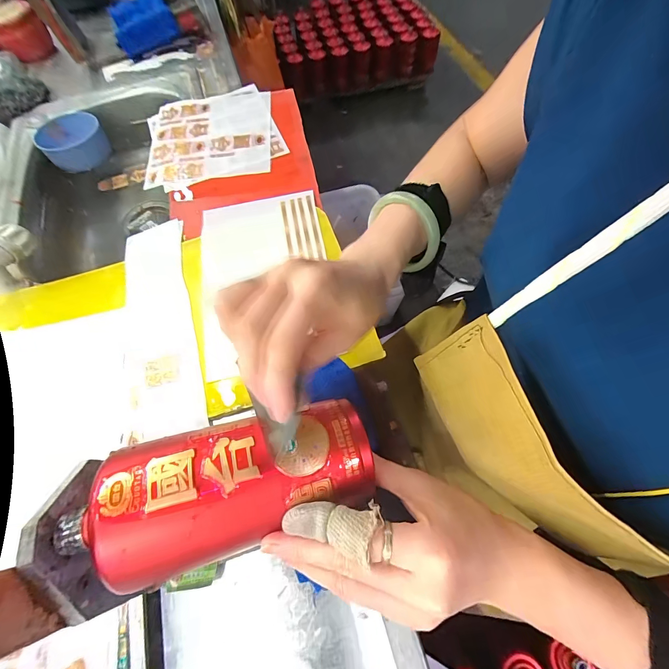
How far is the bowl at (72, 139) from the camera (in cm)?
59.6
